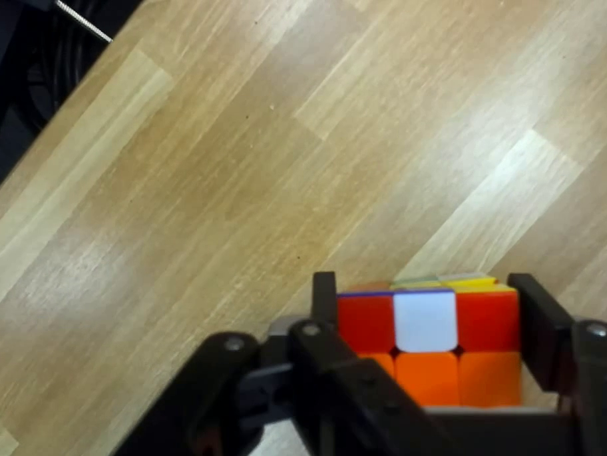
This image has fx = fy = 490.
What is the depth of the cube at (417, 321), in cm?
15.0
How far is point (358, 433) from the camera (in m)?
0.09
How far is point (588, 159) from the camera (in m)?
0.19
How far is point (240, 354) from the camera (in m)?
0.11
